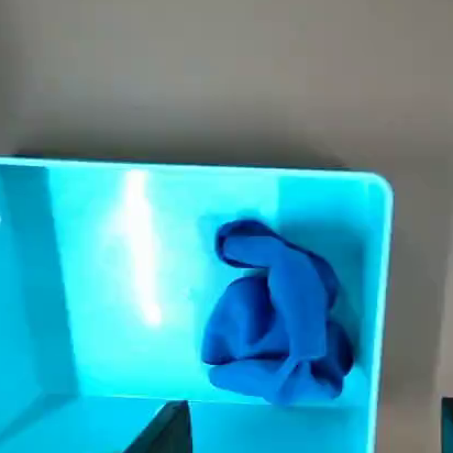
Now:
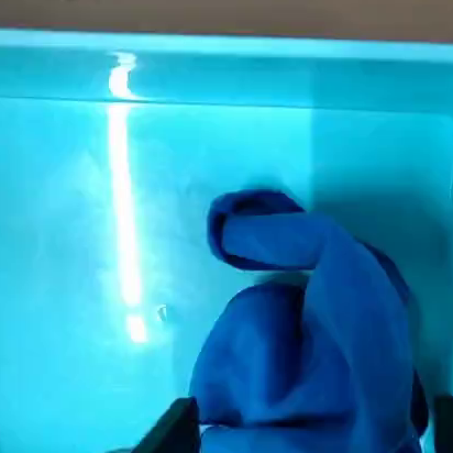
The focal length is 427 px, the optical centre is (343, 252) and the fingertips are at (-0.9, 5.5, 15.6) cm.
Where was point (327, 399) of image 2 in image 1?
[280, 341]
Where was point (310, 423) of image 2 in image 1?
[272, 357]
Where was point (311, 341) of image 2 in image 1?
[274, 308]
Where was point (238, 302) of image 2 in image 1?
[232, 287]
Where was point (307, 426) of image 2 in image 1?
[270, 358]
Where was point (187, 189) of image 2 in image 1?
[201, 219]
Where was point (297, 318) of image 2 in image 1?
[267, 295]
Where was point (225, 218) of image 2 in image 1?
[225, 238]
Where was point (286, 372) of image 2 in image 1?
[260, 326]
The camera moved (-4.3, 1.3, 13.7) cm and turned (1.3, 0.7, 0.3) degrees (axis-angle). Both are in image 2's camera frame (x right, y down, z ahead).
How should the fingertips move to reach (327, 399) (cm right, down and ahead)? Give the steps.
Match in image 1: (280, 341)
Lens distortion: small
Without the rotation = (280, 341) rotated by (-1.3, -0.7, -0.3) degrees = (275, 352)
Parallax in x = 275 - 327 = -52 px
Pixels from centre = 275 - 343 = -68 px
Depth = (focal length * move right - pixels from centre * move ahead) / parallax = (427 * (-4.3) - (-68) * 13.7) / (-52) = (-1836.1 - (-931.6)) / (-52) = -904.5 / (-52) = 17.4 cm
Right of the camera = (x - centre x) * depth / focal length = (327 - 343) * 17.4 / 427 = -0.7 cm
Down from the camera = (y - centre y) * depth / focal length = (399 - 252) * 17.4 / 427 = 6.0 cm
From the fingertips = (right, down, depth) - fingertips = (-0.7, 6.0, 17.4) - (-0.9, 5.5, 15.6) = (0.2, 0.5, 1.8) cm
Would the fingertips close on that exact spot? no
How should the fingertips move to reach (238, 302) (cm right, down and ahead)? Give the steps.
Match in image 1: (232, 287)
Lens distortion: small
Without the rotation = (232, 287) rotated by (-1.3, -0.7, -0.3) degrees = (226, 298)
Parallax in x = 226 - 238 = -12 px
Pixels from centre = 226 - 343 = -117 px
Depth = (focal length * move right - pixels from centre * move ahead) / parallax = (427 * (-4.3) - (-117) * 13.7) / (-12) = (-1836.1 - (-1602.9)) / (-12) = -233.2 / (-12) = 19.4 cm
Right of the camera = (x - centre x) * depth / focal length = (238 - 343) * 19.4 / 427 = -4.8 cm
Down from the camera = (y - centre y) * depth / focal length = (302 - 252) * 19.4 / 427 = 2.3 cm
From the fingertips = (right, down, depth) - fingertips = (-4.8, 2.3, 19.4) - (-0.9, 5.5, 15.6) = (-3.9, -3.2, 3.8) cm
Would the fingertips close on that exact spot? no
